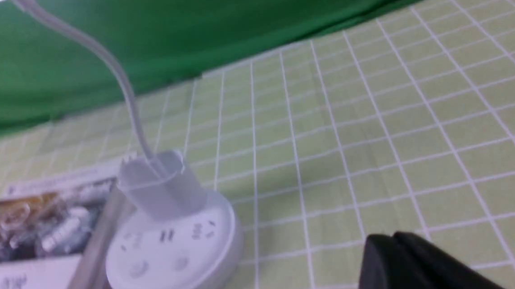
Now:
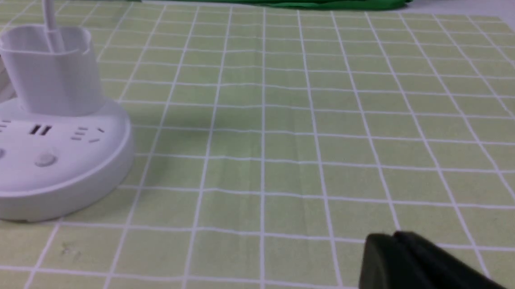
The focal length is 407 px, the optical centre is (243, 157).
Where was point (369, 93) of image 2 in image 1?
[440, 100]
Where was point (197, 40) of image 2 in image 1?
[261, 98]
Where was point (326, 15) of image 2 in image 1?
[373, 26]
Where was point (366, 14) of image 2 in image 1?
[412, 9]
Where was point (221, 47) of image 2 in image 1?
[284, 97]
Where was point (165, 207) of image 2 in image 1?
[284, 276]
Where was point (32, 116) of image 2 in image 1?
[156, 225]
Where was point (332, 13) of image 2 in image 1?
[377, 21]
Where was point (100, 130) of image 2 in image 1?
[211, 223]
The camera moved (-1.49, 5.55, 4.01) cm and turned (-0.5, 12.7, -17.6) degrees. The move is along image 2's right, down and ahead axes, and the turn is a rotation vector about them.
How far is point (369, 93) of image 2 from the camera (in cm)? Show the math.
In image 1: (440, 100)
Lens distortion: small
Without the rotation = (440, 100) rotated by (0.5, -12.7, 17.6) degrees = (347, 145)
Disparity in y = 145 - 93 = 52 px
Pixels from centre = 145 - 157 = -12 px
Depth = (focal length * move down - pixels from centre * move ahead) / disparity = (407 * 5.55 - (-12) * 4.01) / 52 = (2258.85 - (-48.12)) / 52 = 2306.97 / 52 = 44.4 cm
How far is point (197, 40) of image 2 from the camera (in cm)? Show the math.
In image 1: (261, 98)
Lens distortion: small
Without the rotation = (261, 98) rotated by (0.5, -12.7, 17.6) degrees = (189, 88)
Disparity in y = 88 - 40 = 48 px
Pixels from centre = 88 - 157 = -69 px
Depth = (focal length * move down - pixels from centre * move ahead) / disparity = (407 * 5.55 - (-69) * 4.01) / 48 = (2258.85 - (-276.69)) / 48 = 2535.54 / 48 = 52.8 cm
